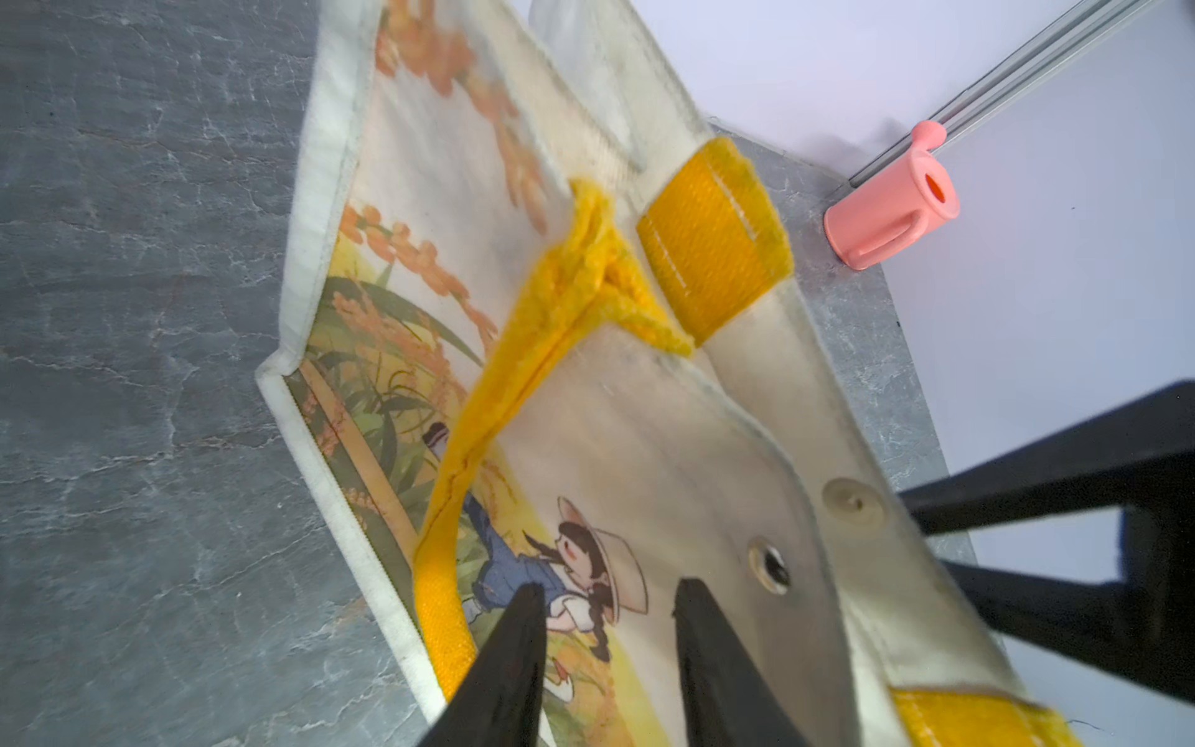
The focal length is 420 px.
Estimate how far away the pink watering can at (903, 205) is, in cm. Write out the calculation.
Physical span ≈ 9.5 cm
Endpoints: (875, 175), (929, 231)
Span in the image = √((929 - 875)² + (231 - 175)²) = 78 px
Distance from the camera = focal length × physical span / span in the image = 420 × 9.5 / 78 = 51.2 cm
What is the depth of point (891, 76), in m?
0.551
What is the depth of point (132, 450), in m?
0.202
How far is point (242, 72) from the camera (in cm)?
28.1
